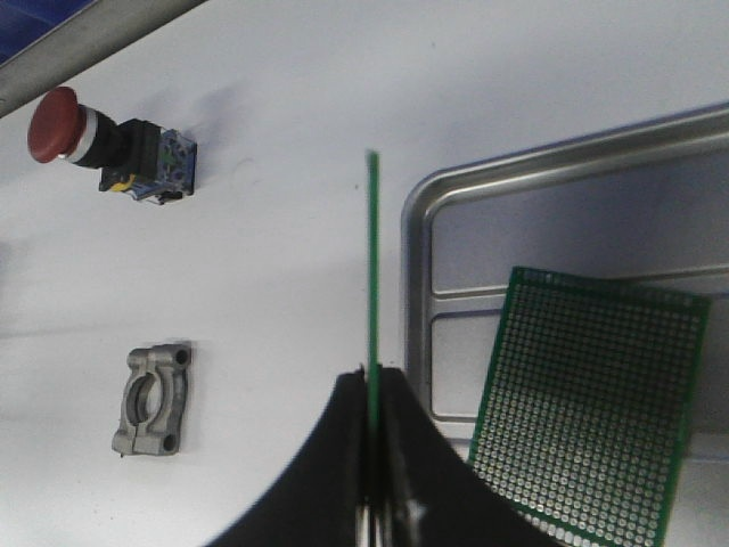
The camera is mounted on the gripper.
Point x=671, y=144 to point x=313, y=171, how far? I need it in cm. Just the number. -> 15.3
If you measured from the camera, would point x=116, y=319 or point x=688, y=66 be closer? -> point x=688, y=66
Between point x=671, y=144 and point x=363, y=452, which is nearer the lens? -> point x=363, y=452
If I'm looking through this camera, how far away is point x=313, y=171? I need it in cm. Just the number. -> 27.3
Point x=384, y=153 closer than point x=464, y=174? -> No.
